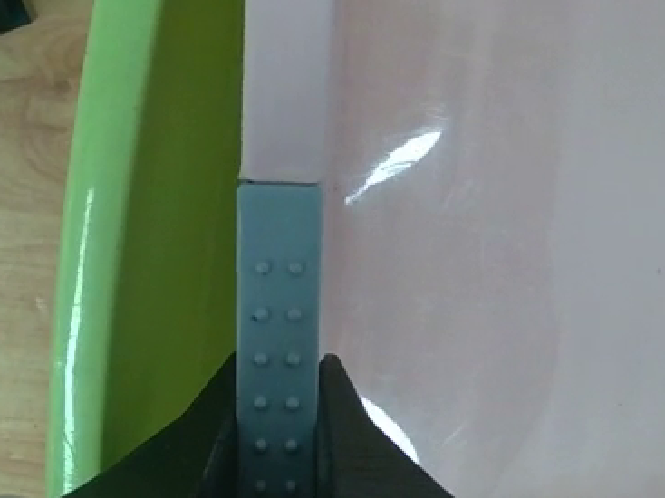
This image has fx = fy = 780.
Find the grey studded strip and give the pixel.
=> (276, 272)
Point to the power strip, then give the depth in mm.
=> not in this picture
